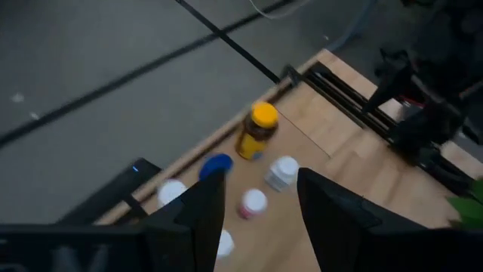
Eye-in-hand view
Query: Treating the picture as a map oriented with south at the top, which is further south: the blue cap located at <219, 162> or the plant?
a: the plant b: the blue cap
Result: b: the blue cap
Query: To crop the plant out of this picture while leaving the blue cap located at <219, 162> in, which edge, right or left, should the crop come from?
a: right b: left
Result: a: right
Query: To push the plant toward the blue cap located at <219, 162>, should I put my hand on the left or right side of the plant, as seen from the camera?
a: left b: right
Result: b: right
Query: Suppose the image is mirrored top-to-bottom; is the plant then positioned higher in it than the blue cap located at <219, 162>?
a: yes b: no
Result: a: yes
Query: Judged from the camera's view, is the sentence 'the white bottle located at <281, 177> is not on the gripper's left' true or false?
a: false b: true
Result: b: true
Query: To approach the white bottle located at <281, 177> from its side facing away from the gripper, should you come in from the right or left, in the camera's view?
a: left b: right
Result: b: right
